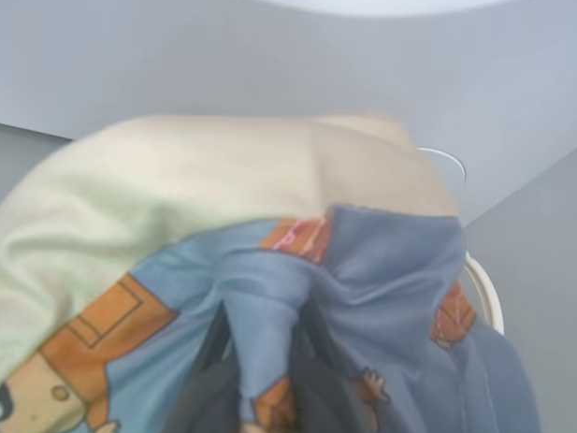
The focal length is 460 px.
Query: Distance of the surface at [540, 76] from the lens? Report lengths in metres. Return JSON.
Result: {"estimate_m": 0.309}
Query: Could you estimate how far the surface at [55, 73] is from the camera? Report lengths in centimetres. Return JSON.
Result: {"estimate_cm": 32.7}
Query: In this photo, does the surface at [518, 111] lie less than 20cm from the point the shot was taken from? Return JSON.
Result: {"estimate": false}
